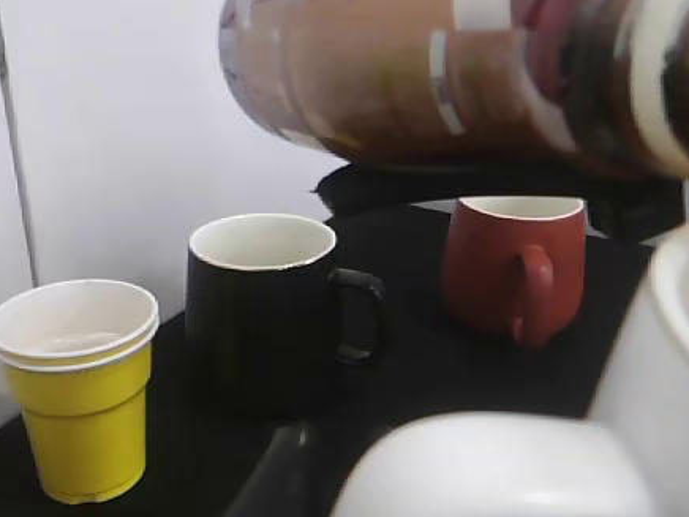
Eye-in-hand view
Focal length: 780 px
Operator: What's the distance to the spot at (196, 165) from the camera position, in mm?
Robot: The depth is 524 mm.
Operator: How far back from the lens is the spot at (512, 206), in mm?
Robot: Around 539 mm.
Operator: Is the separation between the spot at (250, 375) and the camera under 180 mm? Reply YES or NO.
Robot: NO
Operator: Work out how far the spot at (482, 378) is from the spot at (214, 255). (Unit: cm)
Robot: Somewhere around 17.4 cm.
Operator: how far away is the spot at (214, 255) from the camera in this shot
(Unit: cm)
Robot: The spot at (214, 255) sits about 44.8 cm away.
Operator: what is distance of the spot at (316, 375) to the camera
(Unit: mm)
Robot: I'd say 424 mm.
